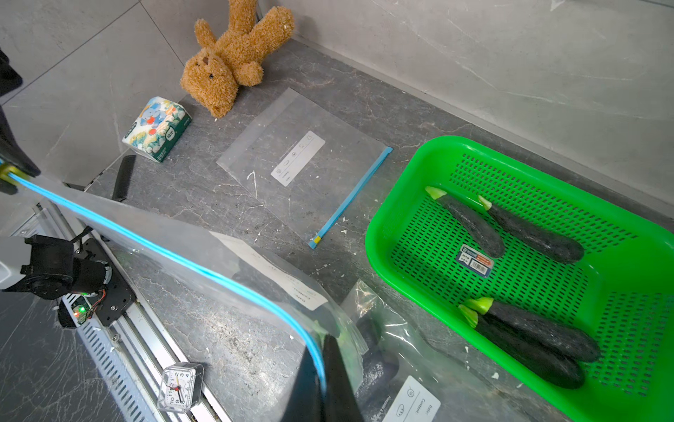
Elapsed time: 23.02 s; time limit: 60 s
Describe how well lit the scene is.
Bright and evenly lit

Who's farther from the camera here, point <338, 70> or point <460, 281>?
Point <338, 70>

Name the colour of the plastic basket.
Bright green

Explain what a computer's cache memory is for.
It keeps frequently used data close to the processor so it can be accessed faster.

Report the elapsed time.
23.02 s

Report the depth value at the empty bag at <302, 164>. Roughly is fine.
Roughly 54 cm

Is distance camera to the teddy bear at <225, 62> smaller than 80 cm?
Yes

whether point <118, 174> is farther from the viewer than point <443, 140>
Yes

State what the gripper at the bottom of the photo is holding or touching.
It is gripping the blue-zipped edge of a clear plastic bag.

